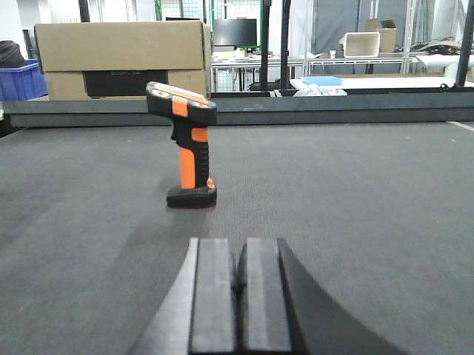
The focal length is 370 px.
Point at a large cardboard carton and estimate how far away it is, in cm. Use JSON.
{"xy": [119, 48], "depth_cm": 97.7}
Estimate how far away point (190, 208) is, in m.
0.53
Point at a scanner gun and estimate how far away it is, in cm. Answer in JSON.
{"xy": [194, 158], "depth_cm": 50.3}
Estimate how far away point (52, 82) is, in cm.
100.4
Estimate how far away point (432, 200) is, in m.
0.55
